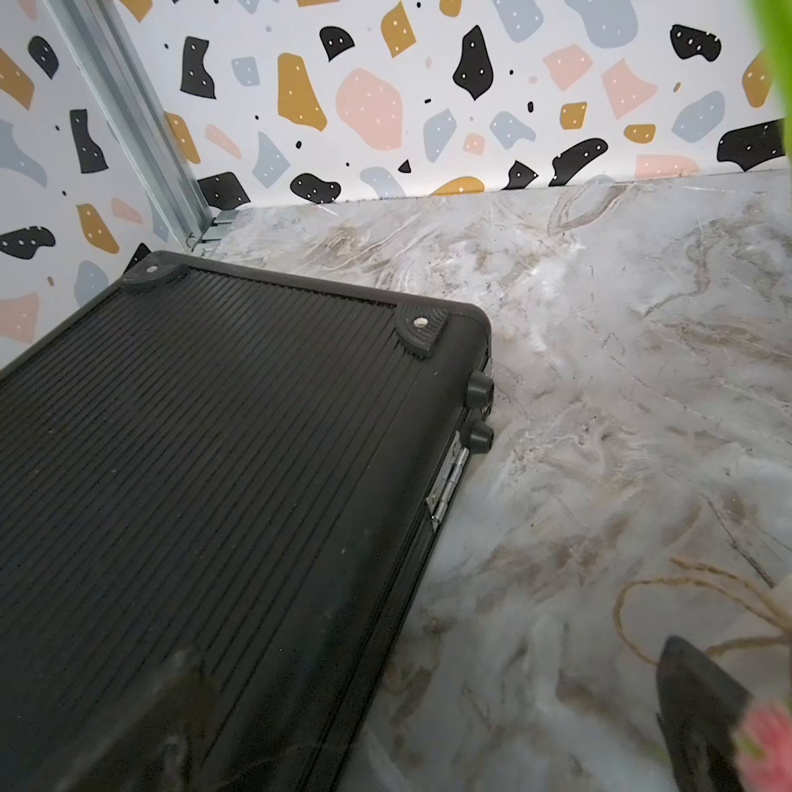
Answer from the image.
> Report the distance the black case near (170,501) lies ahead of the fingertips along the gripper's heading. Round it.
6 cm.
> The pink plant near (773,754): nearer than 10 cm to the end effector's fingertips?
Yes.
> What's the horizontal offset of the black case from the tool tip in this view? Round it.
9 cm to the left.
